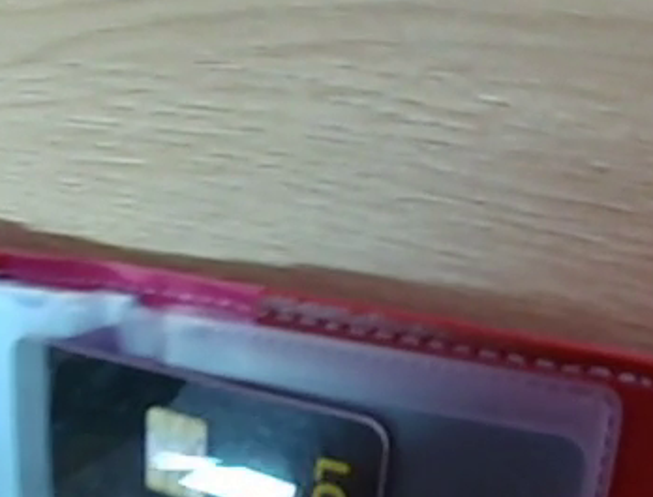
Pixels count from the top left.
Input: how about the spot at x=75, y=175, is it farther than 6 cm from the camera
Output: yes
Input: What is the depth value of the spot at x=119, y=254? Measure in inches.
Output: In camera coordinates, the spot at x=119, y=254 has a depth of 4.2 in.
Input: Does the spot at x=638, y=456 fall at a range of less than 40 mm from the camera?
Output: no
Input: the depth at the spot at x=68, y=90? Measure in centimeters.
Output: The distance between the lens and the spot at x=68, y=90 is 10.6 cm.
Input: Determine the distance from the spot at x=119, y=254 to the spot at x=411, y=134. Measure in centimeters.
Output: The distance separating the spot at x=119, y=254 and the spot at x=411, y=134 is roughly 4.4 cm.
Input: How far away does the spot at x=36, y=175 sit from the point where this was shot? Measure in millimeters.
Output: Looking through the camera, the spot at x=36, y=175 is about 110 mm away.
